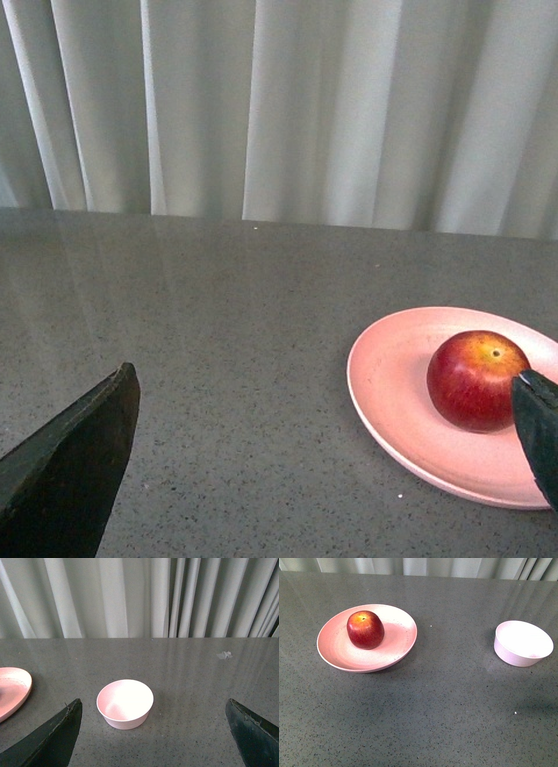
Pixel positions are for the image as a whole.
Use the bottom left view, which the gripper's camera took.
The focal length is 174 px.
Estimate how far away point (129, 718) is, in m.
0.379
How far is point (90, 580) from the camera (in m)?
0.614
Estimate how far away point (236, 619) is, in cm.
67.9
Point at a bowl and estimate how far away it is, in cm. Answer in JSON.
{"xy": [125, 704], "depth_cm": 41.5}
